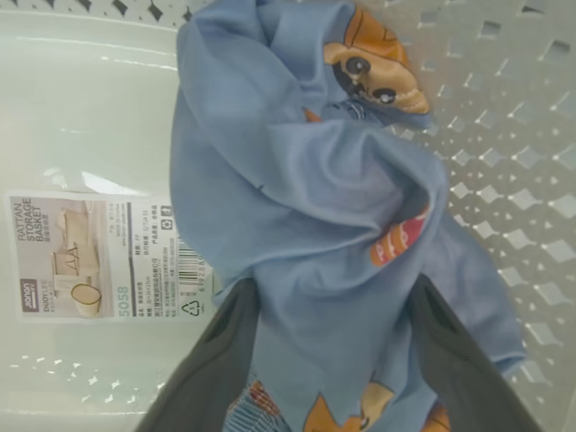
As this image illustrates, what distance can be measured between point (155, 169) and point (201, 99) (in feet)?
0.230

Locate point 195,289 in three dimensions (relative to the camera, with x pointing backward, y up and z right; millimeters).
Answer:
(-179, -35, -43)

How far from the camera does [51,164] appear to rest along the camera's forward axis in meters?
0.160

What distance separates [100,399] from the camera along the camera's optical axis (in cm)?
18.4

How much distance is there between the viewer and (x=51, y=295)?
0.172m

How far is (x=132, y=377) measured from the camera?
0.183 m

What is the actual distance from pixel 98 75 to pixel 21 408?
6.21 inches

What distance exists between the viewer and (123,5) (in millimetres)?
137

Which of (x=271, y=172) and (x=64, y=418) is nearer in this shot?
(x=271, y=172)

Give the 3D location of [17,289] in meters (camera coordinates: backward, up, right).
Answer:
(-0.170, -0.033, -0.118)

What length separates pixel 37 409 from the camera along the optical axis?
0.591 ft

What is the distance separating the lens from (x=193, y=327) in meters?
0.183

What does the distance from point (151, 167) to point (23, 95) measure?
5.3 centimetres

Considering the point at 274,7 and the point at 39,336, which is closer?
the point at 274,7

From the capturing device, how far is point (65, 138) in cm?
15.9

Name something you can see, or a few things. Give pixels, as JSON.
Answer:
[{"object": "cream perforated plastic basket", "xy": [508, 142]}]

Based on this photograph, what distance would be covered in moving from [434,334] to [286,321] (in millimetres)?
38
